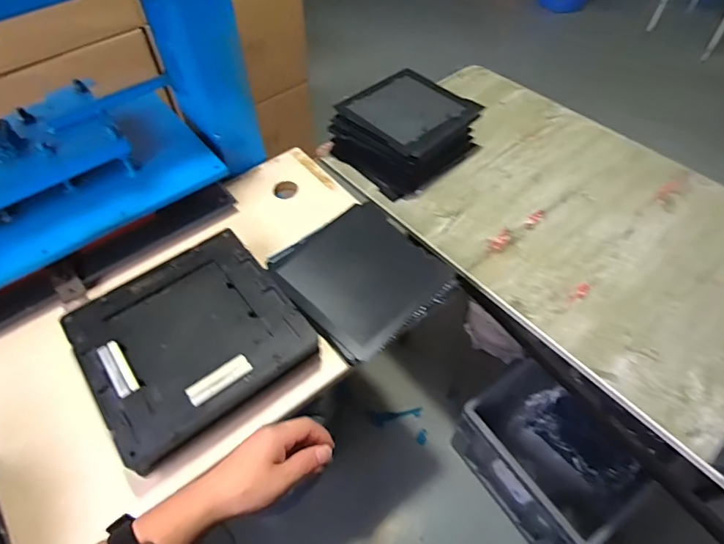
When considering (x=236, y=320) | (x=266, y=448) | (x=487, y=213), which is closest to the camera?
(x=266, y=448)

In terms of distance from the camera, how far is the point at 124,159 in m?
0.769

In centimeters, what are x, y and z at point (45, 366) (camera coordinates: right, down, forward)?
(-48.6, 14.4, 69.1)

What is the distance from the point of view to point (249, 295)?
0.696 metres

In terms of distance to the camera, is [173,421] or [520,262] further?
[520,262]

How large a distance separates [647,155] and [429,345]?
860 mm

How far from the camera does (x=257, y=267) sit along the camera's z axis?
0.717 meters

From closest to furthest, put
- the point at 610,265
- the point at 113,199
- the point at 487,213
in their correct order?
the point at 113,199
the point at 610,265
the point at 487,213

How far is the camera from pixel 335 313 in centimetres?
72.2

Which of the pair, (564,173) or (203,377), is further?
(564,173)

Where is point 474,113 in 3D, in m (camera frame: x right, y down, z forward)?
(0.231, -0.329, 0.965)

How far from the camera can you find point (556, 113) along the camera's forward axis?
3.728 ft

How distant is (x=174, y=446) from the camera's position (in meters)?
0.582

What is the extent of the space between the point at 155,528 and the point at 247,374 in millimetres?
253

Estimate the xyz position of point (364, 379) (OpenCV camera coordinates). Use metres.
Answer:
(0.007, 0.327, 1.406)

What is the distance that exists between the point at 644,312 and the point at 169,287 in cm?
79.4

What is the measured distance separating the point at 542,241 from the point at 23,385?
914mm

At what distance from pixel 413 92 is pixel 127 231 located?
0.629 metres

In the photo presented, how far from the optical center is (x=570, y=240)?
0.903 metres

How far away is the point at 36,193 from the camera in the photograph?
28.43 inches

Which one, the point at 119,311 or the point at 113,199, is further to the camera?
the point at 113,199

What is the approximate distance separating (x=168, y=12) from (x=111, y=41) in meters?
0.799

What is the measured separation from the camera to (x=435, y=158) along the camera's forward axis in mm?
961
